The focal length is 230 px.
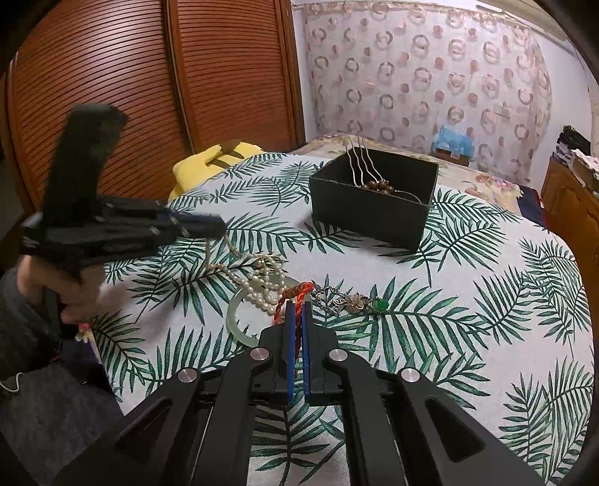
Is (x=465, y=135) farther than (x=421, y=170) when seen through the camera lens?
Yes

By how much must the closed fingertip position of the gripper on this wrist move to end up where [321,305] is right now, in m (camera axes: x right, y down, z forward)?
(0.017, 0.007, 0.054)

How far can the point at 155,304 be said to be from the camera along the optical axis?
0.201 meters

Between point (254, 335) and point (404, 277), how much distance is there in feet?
0.460

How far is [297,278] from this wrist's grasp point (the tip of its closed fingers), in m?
0.082

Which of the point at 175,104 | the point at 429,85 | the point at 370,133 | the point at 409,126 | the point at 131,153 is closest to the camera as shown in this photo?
the point at 131,153

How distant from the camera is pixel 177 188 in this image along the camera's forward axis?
62.1 centimetres

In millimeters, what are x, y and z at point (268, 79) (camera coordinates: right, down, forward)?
(-161, -953, 999)

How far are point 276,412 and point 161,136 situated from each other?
97.4 cm

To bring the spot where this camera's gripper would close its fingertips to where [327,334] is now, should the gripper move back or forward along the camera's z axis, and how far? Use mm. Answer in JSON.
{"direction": "back", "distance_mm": 35}

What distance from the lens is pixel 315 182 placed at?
0.768 feet

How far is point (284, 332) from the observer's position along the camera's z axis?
94 mm

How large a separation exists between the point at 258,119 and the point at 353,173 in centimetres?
101.8

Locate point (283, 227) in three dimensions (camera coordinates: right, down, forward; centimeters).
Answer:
(-1.7, -2.9, 27.1)

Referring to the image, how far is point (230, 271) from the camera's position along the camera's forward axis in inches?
8.85

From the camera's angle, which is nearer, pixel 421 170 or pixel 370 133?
pixel 421 170

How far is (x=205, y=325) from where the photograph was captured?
18.1 centimetres

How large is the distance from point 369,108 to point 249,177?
194.4 cm

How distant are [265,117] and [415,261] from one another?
47.42 inches

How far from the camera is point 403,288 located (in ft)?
0.609

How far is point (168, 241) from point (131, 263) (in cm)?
18.0

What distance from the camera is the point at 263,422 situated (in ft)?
0.389

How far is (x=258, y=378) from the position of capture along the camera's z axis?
0.071m

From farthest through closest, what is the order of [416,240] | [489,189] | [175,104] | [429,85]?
[429,85], [489,189], [175,104], [416,240]

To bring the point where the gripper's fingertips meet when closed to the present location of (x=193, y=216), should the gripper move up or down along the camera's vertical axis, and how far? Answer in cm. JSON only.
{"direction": "up", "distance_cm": 6.6}

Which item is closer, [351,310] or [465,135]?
[351,310]

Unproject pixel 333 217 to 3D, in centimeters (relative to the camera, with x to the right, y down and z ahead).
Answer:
(3.8, -3.9, 25.3)
